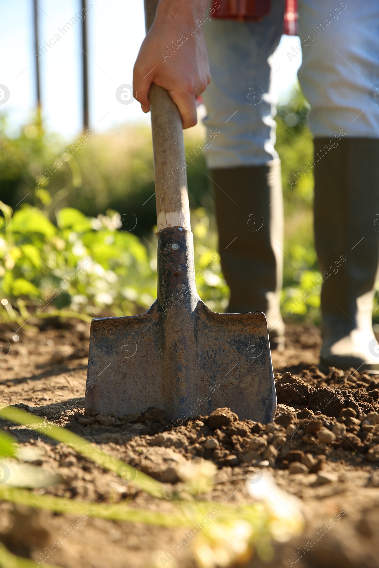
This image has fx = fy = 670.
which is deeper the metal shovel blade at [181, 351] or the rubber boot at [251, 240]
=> The rubber boot.
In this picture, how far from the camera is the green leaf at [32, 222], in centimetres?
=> 126.7 cm.
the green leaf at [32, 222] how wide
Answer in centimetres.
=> 4.9 cm.
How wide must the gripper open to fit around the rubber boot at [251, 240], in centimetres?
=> 10.6 cm.
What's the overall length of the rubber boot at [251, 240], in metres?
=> 0.306 m.
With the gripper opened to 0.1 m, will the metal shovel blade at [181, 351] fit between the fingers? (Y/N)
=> N.
